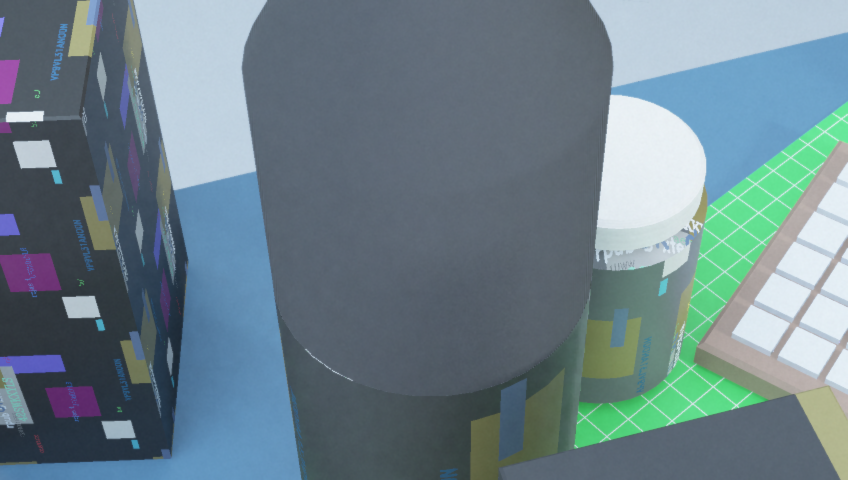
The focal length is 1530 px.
[request] what depth is point (831, 350) at
[reply] Approximately 0.570 m.
[request] what depth is point (32, 30) at
[reply] Approximately 0.453 m.
[request] what depth is point (64, 386) at
[reply] Approximately 0.527 m.
[request] what depth is point (621, 210) at
[reply] Approximately 0.501 m.
[request] what depth is point (818, 9) at
[reply] Approximately 1.867 m.
